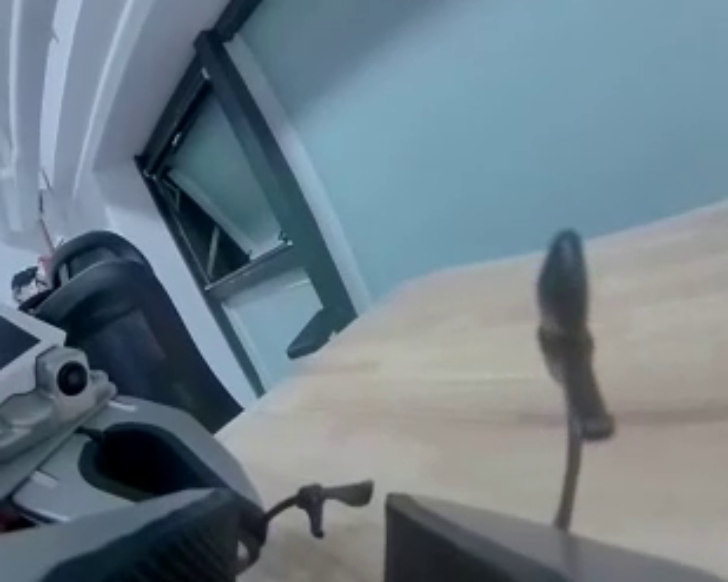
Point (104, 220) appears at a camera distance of 167.5 centimeters.
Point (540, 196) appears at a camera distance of 90.8 centimeters.
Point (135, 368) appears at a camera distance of 50.3 centimeters.
